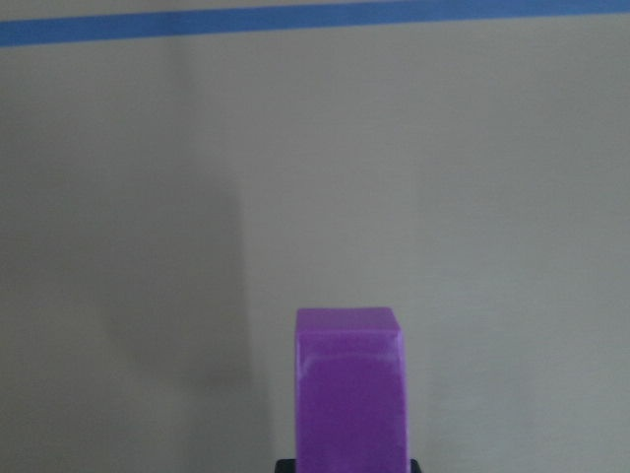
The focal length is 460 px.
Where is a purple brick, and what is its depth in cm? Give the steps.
Location: (350, 401)
Edge pixels: (296, 391), (405, 390)
Size in pixels = sqrt((405 - 296)^2 + (391 - 390)^2) = 109 px
Real size ≈ 3.1 cm
Distance = focal length * real size / size in pixels = 460 * 3.1 / 109 = 13.1 cm
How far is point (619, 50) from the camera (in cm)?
23.2
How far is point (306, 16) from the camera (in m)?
0.208
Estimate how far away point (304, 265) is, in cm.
22.7
